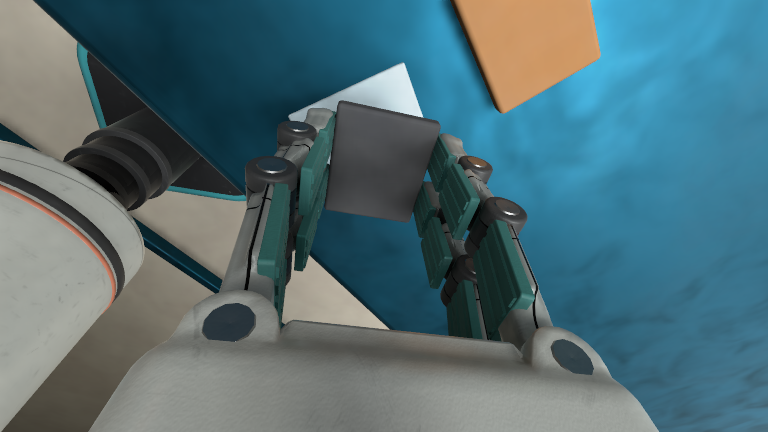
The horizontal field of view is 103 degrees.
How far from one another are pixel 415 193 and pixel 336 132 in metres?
0.053

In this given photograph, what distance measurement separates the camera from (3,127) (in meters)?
1.020

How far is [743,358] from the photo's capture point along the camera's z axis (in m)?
0.397

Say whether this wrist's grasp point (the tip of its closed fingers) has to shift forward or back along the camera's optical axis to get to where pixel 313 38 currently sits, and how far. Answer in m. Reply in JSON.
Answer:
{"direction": "forward", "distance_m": 0.025}

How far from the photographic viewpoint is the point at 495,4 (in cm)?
15.6

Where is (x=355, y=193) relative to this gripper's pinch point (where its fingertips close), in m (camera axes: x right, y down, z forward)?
(-0.013, 0.004, 0.017)

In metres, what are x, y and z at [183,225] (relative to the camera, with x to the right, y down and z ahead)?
(-0.846, 0.040, 1.293)

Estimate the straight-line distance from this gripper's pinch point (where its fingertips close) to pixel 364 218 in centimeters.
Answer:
10.2

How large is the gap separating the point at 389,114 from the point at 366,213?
5.7 cm

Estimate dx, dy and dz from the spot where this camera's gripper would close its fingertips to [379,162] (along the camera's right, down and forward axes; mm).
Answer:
(0, -11, 7)

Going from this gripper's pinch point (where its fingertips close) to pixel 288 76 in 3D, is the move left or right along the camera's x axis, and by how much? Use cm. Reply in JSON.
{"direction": "left", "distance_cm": 5.5}

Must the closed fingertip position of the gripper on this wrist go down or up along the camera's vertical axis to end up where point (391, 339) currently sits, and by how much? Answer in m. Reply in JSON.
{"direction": "down", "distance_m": 0.039}

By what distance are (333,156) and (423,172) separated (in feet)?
0.153

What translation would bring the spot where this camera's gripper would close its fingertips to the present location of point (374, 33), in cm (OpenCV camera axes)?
(-0.3, -8.7, 2.5)

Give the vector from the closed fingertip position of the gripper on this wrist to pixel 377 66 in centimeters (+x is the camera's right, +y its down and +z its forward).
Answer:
(-0.1, -7.3, 3.5)

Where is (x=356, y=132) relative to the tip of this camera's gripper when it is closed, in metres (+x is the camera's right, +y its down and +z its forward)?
(-0.010, -0.024, -0.002)

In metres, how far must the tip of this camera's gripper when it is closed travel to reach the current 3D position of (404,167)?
0.018

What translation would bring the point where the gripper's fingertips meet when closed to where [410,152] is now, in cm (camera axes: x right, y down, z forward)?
(1.6, -1.6, 0.4)

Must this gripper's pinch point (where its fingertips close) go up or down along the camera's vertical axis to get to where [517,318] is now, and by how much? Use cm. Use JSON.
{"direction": "down", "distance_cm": 4.0}

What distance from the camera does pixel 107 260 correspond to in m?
0.436
